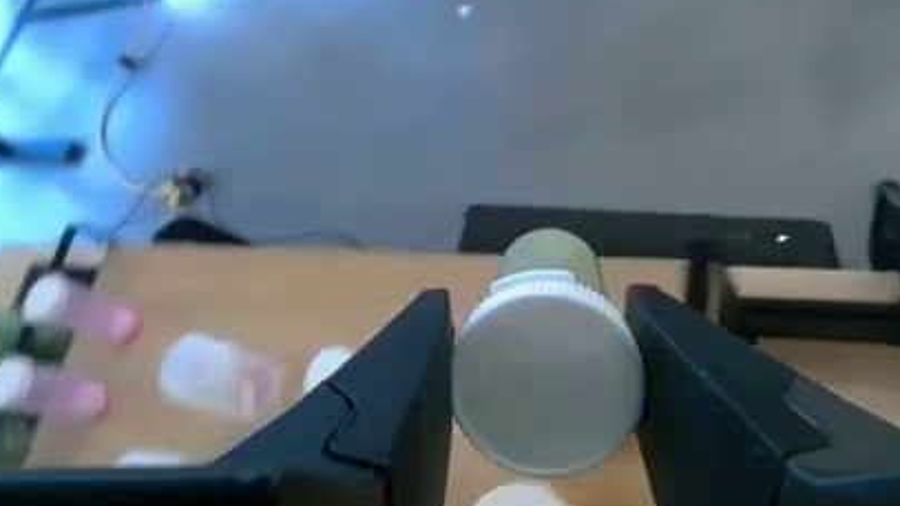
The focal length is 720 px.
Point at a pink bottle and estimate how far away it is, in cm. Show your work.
Pixel: (60, 303)
Endpoints: (26, 291), (137, 328)
Span in the image = √((137 − 26)² + (328 − 291)²) = 117 px
Physical span ≈ 7.0 cm
Depth = focal length × physical span ÷ span in the image = 720 × 7.0 ÷ 117 = 43.1 cm
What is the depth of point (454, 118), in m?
1.662
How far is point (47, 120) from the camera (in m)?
2.376
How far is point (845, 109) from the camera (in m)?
1.289
